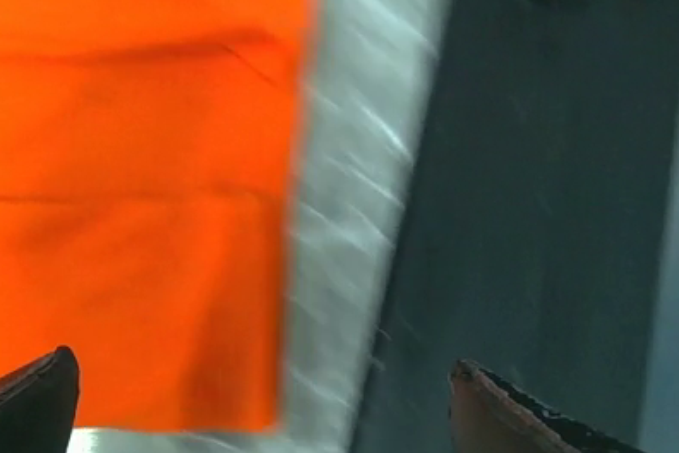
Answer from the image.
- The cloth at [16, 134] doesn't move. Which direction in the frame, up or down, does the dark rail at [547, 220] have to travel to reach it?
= up
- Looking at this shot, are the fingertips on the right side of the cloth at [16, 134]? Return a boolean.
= true
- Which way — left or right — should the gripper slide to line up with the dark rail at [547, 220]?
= right
